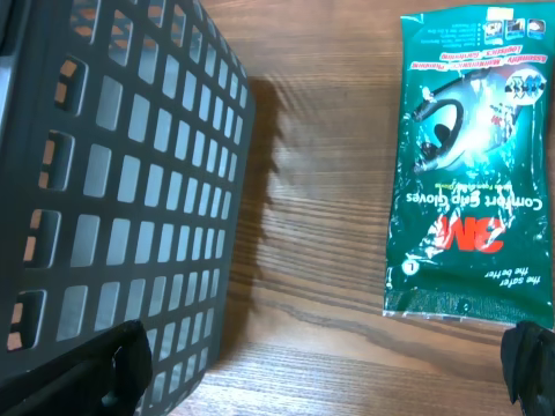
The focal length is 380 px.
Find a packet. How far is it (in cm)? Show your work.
Location: (471, 227)
Edges: (396, 163), (546, 165)
Size in pixels = √((546 - 396)² + (165 - 163)²) = 150 px
Real size ≈ 12.7 cm
Distance = focal length · real size / size in pixels = 380 · 12.7 / 150 = 32.2 cm
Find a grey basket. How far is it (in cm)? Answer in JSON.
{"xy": [105, 150], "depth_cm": 19.5}
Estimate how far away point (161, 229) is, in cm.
25.2
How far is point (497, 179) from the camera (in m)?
0.328
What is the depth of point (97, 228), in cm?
19.5
